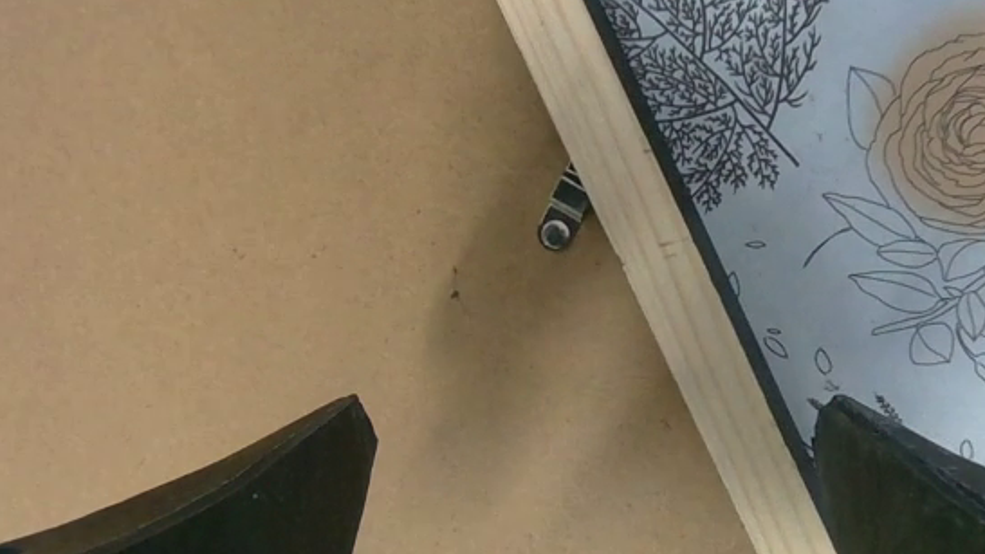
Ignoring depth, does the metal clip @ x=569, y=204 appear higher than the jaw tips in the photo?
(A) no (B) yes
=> B
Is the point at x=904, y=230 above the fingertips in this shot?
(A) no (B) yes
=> B
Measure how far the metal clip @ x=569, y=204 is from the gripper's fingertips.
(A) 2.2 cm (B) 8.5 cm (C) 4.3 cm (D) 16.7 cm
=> C
